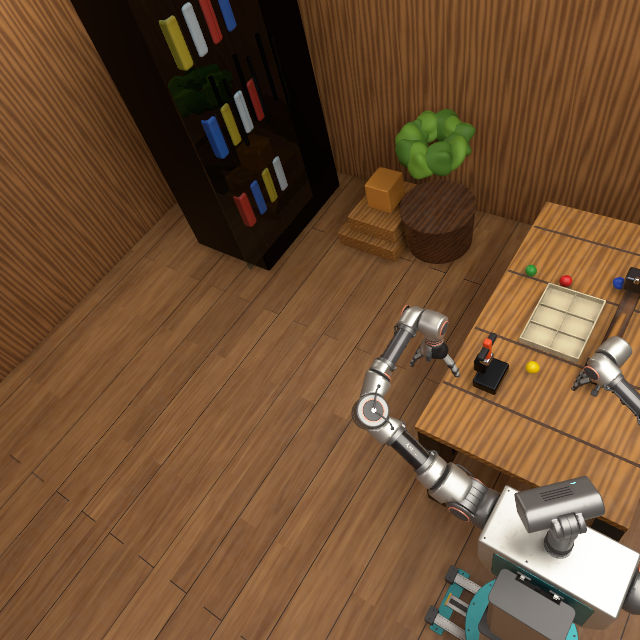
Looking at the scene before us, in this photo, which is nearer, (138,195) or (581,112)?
(581,112)

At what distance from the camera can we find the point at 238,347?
381.4 centimetres

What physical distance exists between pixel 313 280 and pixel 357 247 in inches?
15.26

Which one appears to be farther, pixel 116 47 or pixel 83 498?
pixel 83 498

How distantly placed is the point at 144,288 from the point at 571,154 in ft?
9.749

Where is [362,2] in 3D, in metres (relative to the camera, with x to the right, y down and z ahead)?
(0.242, -1.805, 3.340)

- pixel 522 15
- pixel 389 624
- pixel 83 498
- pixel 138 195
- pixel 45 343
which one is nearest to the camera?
pixel 389 624

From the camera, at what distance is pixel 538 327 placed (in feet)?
8.083

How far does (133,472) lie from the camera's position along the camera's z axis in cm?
343.1

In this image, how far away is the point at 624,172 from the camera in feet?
10.606

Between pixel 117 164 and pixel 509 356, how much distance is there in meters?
3.137

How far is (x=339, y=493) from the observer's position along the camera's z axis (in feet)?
10.192

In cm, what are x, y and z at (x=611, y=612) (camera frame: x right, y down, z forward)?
(69.2, 69.5, 139.5)

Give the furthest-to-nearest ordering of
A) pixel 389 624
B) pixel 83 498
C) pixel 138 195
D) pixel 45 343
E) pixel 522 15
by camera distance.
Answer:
pixel 138 195 → pixel 45 343 → pixel 83 498 → pixel 522 15 → pixel 389 624

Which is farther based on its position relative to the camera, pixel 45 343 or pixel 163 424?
pixel 45 343

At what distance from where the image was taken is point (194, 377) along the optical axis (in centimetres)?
374.4

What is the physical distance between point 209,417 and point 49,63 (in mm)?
2356

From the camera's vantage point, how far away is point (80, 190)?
4044 mm

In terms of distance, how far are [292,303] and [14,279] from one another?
183.6 cm

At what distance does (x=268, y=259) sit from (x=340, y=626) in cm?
233.0

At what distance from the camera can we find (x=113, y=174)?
422.0 centimetres

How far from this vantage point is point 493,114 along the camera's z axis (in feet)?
11.222

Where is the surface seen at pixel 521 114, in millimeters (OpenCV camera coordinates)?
(1138, -1160, 3317)
